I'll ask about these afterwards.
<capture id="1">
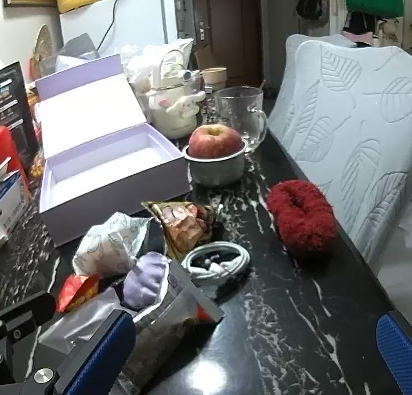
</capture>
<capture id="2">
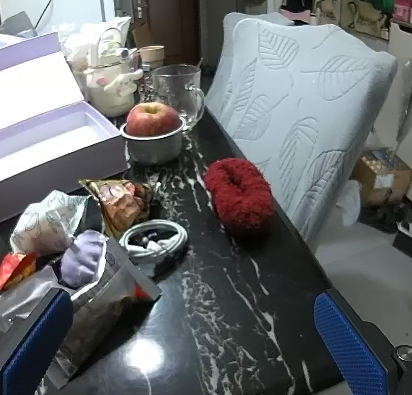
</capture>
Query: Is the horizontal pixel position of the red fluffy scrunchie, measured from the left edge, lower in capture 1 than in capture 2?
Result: No
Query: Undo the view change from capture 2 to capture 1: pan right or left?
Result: Right
